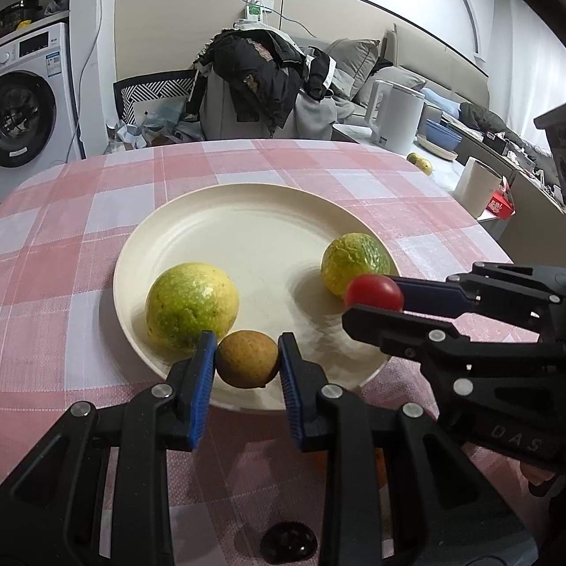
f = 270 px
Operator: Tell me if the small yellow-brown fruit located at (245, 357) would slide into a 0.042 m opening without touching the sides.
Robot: Yes
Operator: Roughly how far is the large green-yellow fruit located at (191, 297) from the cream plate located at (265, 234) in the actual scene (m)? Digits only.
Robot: 0.115
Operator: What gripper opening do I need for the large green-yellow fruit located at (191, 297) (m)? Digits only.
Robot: 0.048
